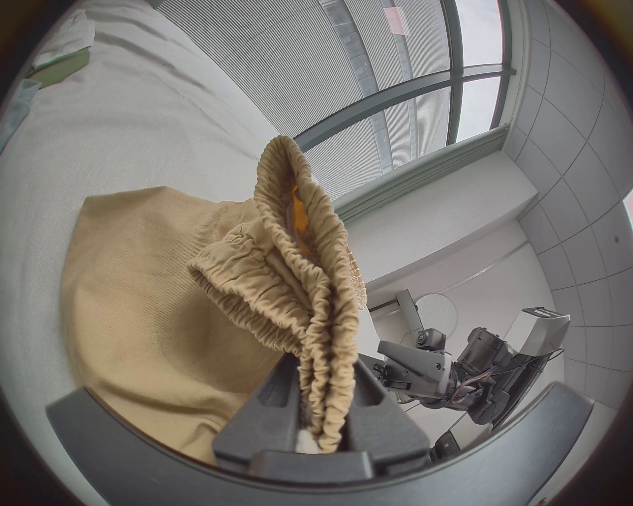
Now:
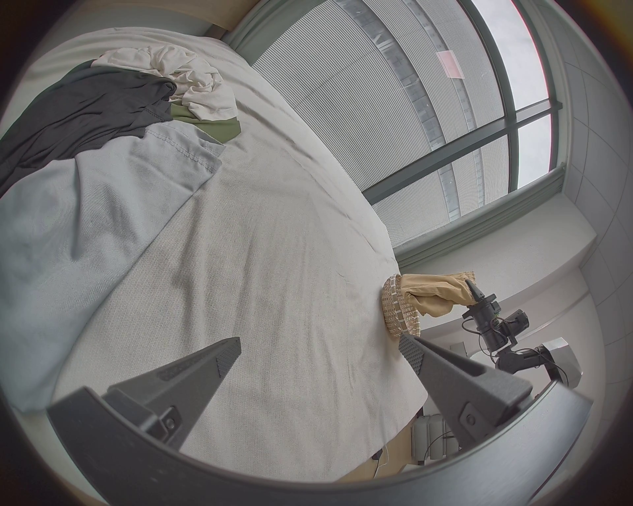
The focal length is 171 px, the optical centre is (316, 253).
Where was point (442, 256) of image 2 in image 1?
[376, 209]
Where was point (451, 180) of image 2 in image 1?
[385, 130]
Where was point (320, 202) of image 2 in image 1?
[201, 136]
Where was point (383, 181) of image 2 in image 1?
[309, 130]
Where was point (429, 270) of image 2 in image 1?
[364, 225]
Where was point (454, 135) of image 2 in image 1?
[390, 83]
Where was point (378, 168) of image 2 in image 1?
[303, 115]
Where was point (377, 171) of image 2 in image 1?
[302, 118]
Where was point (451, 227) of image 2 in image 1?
[384, 180]
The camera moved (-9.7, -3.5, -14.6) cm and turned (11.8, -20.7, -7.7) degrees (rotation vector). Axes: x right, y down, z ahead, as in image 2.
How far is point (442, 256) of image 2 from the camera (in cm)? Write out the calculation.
Match in image 1: (376, 209)
Lens distortion: too large to triangulate
Depth by eye ≈ 172.1 cm
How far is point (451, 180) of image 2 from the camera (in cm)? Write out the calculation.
Match in image 1: (385, 130)
Lens distortion: too large to triangulate
Depth by eye ≈ 119.1 cm
